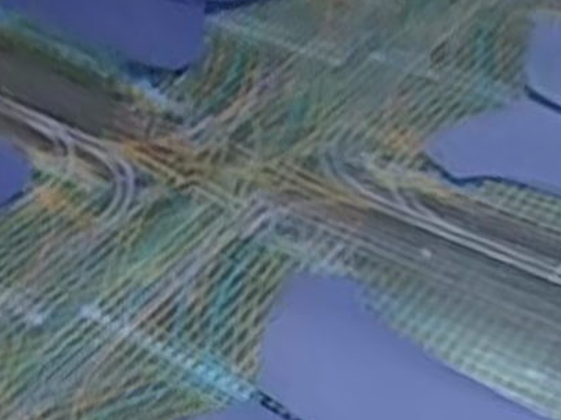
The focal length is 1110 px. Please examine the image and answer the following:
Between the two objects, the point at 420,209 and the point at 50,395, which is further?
the point at 420,209

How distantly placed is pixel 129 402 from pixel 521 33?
0.51m

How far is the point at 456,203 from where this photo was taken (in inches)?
33.96

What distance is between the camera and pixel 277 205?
2.910 feet

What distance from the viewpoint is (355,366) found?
2.346ft

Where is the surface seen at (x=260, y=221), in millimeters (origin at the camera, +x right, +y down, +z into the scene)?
(-16, 9, 876)

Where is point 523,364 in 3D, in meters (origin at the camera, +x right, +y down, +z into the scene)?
(0.163, 0.103, 0.741)

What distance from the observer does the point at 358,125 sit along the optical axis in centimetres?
93.9

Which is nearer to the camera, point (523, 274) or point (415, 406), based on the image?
point (415, 406)

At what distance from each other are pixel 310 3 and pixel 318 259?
364 mm

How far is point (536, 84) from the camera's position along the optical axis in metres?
0.94

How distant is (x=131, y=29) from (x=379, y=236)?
37.1 cm

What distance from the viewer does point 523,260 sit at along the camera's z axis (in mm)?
816

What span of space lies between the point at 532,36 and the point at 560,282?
0.30 m

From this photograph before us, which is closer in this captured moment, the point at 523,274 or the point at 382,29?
the point at 523,274

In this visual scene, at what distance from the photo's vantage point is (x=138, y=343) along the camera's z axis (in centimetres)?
78.4

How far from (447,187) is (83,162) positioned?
307mm

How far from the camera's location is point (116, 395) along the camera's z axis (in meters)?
0.75

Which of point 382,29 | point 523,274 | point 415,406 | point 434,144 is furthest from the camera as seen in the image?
point 382,29

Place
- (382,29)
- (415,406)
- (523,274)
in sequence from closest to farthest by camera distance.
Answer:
1. (415,406)
2. (523,274)
3. (382,29)

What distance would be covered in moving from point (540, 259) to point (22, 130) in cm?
47.1

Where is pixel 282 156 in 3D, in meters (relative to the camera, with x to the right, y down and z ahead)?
(0.002, -0.044, 0.933)

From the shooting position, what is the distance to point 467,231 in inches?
33.13
